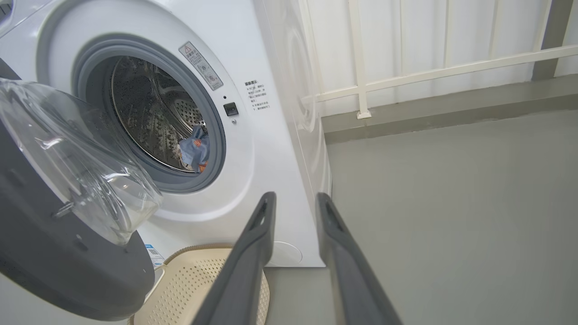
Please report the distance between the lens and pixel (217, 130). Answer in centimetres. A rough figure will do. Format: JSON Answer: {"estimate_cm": 41}
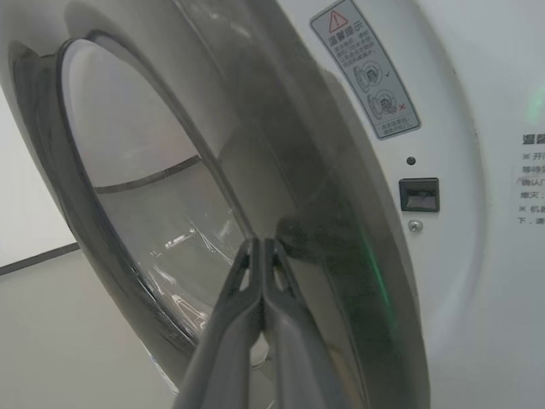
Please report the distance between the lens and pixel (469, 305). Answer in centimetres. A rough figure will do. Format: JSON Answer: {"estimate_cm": 19}
